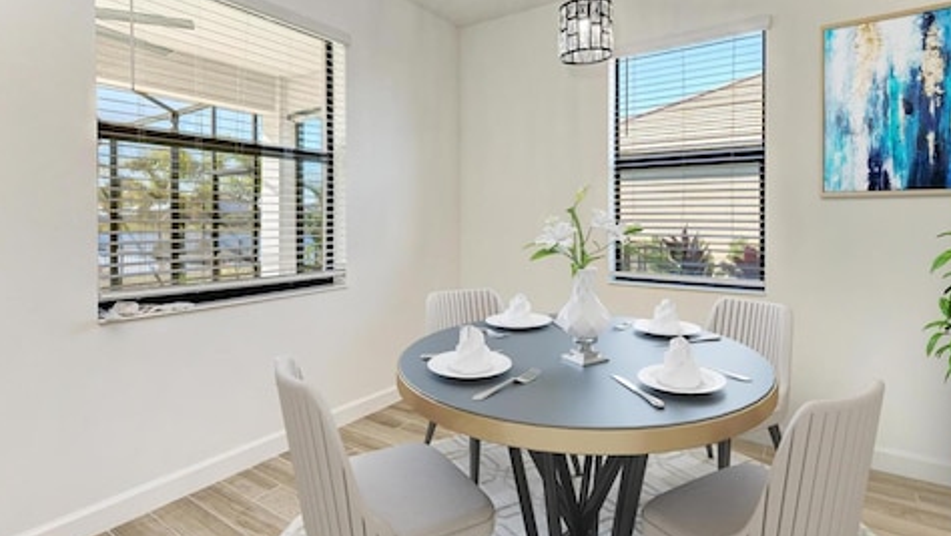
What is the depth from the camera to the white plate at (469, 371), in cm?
171.2
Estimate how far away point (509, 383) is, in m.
1.63
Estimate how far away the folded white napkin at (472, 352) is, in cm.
171.0
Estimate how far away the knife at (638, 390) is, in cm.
151.9
